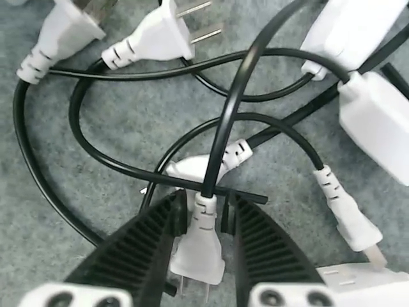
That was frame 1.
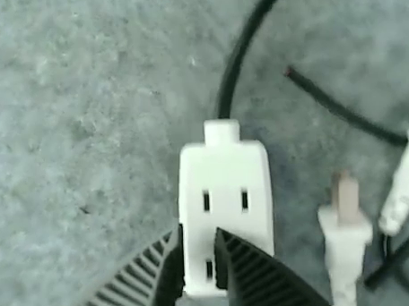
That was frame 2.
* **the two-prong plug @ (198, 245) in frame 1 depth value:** 128 millimeters
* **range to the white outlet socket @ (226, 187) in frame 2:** 119 millimeters
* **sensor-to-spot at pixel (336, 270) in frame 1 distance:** 142 millimeters
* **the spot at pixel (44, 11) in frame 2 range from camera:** 135 millimeters
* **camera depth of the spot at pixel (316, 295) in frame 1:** 74 millimeters
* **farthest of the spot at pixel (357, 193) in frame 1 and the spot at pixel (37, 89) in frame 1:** the spot at pixel (357, 193) in frame 1
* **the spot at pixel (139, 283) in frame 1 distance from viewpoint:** 80 millimeters
